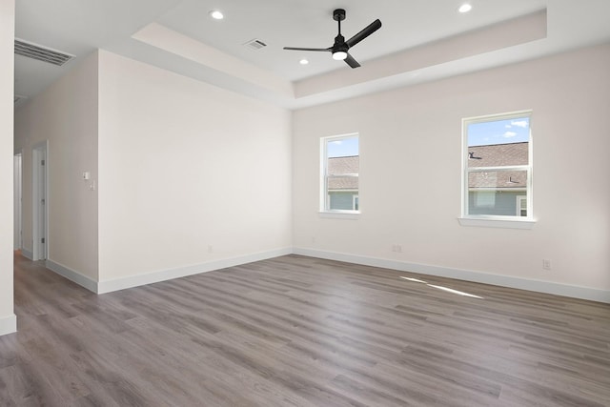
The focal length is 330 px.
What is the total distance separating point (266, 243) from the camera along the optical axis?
247 inches

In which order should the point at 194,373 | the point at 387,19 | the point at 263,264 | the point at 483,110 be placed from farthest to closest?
1. the point at 263,264
2. the point at 483,110
3. the point at 387,19
4. the point at 194,373

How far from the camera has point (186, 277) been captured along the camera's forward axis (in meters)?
4.82

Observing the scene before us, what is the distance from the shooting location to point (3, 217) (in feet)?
9.34

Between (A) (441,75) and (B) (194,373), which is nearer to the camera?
(B) (194,373)

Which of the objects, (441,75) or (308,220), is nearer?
(441,75)

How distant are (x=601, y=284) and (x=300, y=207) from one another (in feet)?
15.2

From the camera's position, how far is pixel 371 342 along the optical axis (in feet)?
8.93

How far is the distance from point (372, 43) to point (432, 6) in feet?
3.22

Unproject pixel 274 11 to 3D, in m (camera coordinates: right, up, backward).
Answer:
(-0.33, 2.10, -3.63)

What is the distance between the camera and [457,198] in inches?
191

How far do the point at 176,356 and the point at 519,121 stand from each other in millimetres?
4869

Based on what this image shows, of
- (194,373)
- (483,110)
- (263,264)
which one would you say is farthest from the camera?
(263,264)

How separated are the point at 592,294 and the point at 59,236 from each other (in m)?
7.13

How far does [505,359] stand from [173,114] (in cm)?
474

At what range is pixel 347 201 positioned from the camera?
20.3ft

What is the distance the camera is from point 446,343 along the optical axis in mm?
2703

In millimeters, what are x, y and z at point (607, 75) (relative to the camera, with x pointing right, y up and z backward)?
(3453, 1457, -3785)

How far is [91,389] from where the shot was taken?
6.81 ft

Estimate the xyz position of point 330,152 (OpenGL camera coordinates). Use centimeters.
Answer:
(49, 101, -648)

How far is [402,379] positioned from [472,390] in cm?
41

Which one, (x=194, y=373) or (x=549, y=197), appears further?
(x=549, y=197)

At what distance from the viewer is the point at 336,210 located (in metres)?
6.32
